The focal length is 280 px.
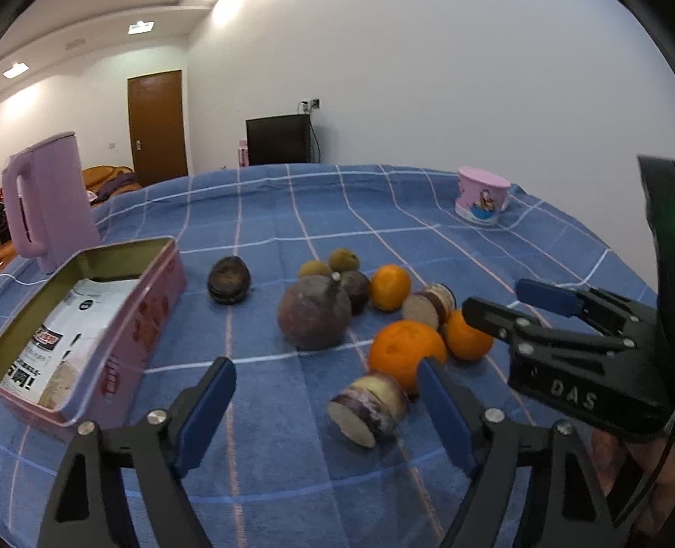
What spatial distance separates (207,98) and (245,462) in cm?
379.1

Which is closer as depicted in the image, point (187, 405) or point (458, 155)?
point (187, 405)

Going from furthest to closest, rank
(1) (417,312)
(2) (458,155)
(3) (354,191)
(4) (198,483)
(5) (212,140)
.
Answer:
(5) (212,140), (2) (458,155), (3) (354,191), (1) (417,312), (4) (198,483)

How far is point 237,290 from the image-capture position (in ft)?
0.707

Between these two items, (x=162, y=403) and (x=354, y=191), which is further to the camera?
(x=354, y=191)

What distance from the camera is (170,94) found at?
2905mm

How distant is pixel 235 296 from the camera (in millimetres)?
216

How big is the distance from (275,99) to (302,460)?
7.509 ft

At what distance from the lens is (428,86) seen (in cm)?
99.2

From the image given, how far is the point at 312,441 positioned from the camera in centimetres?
12.1

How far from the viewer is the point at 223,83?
225.9 cm

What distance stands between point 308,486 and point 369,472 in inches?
1.20

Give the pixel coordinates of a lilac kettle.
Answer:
[47,201]

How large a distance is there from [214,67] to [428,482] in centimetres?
364.4

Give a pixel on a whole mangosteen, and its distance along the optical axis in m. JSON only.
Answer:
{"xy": [314, 315], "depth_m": 0.161}

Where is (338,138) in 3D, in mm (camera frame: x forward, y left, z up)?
(1535, -12, 831)

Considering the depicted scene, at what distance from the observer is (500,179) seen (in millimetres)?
420

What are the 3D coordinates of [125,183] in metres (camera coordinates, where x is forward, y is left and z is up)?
(2.463, 2.554, 1.159)

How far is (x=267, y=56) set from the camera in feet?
5.428

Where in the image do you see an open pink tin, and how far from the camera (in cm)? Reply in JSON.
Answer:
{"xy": [109, 340], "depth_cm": 11.8}
